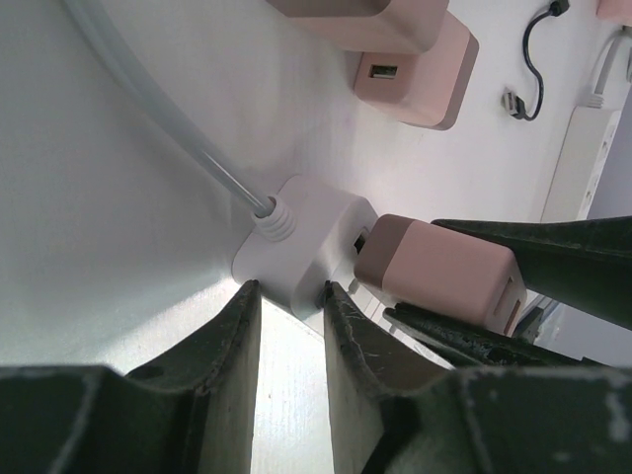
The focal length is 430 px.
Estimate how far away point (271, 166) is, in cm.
15.4
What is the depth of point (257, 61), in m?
0.14
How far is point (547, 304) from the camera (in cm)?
60.5
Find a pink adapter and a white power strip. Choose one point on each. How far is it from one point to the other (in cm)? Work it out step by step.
Pink adapter: at (409, 84), depth ≈ 15.5 cm
White power strip: at (592, 128), depth ≈ 39.4 cm
Gap across the image ≈ 24.0 cm
Depth gap = 39.4 − 15.5 = 23.9 cm
Straight-line distance = √(gap across the image² + depth gap²) = √(24.0² + 23.9²) = 33.9 cm
